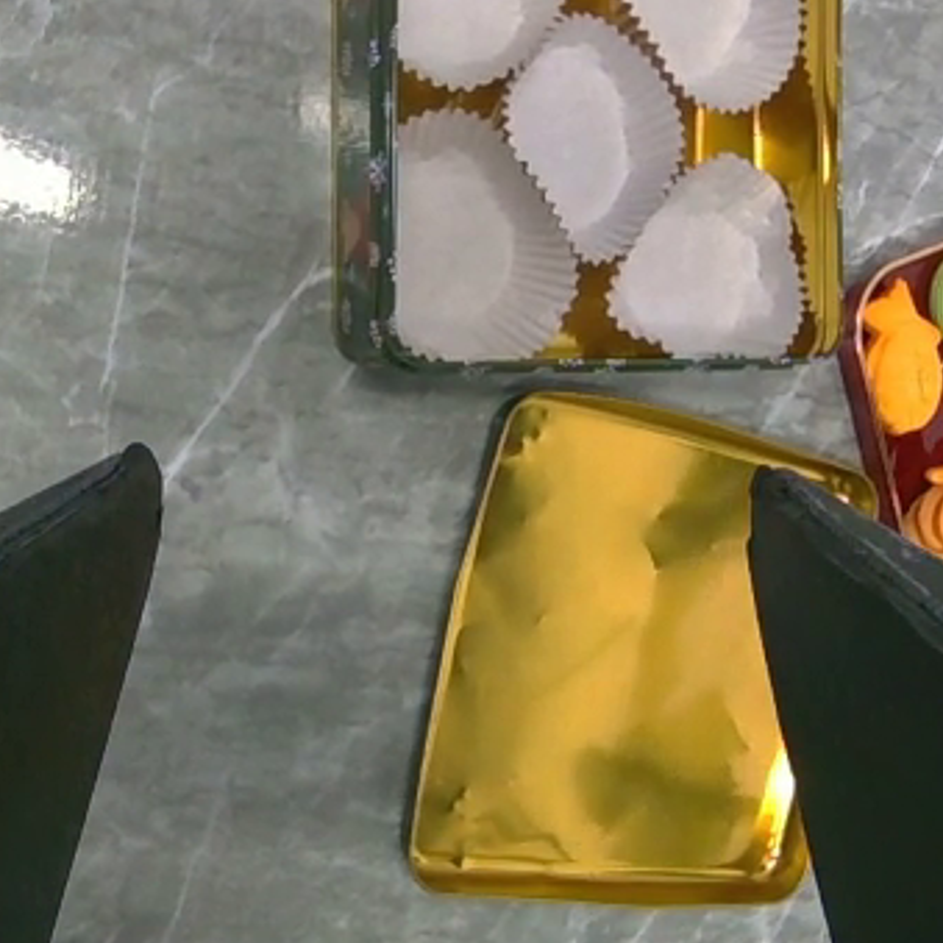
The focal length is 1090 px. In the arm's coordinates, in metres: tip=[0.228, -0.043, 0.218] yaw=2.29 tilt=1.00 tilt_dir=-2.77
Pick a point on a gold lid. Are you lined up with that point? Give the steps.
Gold lid: at (621, 652)
Spot straight below the gripper: (169, 428)
Gap right in the picture ≈ 0.165 m
Gap up in the picture ≈ -0.085 m
Picture right, in the arm's axes = (cos(yaw), sin(yaw)) = (cos(2.29), sin(2.29)) = (-0.659, 0.752)
Picture up, in the arm's axes = (-sin(yaw), cos(yaw)) = (-0.752, -0.659)
Move = gap right * picture right + gap up * picture up = 0.165 * (-0.659, 0.752) + (-0.085) * (-0.752, -0.659) = (-0.045, 0.180) m
Goal = tip + move = (0.228, -0.043) + (-0.045, 0.180) = (0.183, 0.137) m
Length of the move = sqrt((-0.045)^2 + 0.180^2) = 0.186 m
Lined up (within 0.02 m)? 0.186 >= 0.02, so no
